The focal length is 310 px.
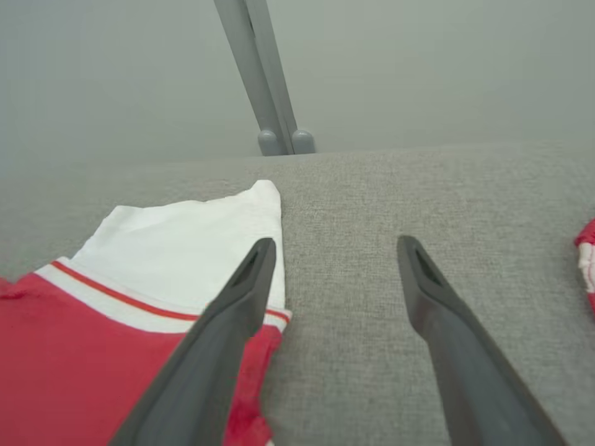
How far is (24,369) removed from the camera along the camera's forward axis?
6.10 inches

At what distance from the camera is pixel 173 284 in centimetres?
17.5

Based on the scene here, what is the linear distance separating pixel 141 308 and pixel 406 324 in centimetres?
13.4

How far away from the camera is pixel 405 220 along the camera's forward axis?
7.03 inches

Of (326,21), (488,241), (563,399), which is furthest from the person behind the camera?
(326,21)

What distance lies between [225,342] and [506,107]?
528 mm

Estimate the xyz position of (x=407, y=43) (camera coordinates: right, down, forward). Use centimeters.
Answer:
(15.2, -24.9, 40.7)

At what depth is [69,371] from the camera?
0.148 m

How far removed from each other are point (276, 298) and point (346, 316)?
36 millimetres

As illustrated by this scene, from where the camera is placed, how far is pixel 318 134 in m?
0.548

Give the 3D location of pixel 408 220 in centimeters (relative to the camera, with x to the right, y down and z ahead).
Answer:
(6.6, -0.1, 17.7)

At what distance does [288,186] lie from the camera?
234 millimetres

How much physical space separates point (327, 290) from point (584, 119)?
0.525 m

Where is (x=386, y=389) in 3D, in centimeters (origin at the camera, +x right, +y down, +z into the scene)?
(3.5, 6.5, 11.6)

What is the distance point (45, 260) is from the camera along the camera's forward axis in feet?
0.729

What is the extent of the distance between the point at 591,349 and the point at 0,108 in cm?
100.1

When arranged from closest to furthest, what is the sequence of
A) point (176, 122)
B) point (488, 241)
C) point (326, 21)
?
point (488, 241), point (326, 21), point (176, 122)

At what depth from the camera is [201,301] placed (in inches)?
6.41

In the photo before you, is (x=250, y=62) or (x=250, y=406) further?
(x=250, y=62)

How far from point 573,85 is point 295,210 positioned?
1.527 feet

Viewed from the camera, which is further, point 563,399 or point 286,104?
point 286,104

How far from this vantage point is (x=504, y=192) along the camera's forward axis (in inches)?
7.08

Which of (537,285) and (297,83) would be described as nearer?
(537,285)
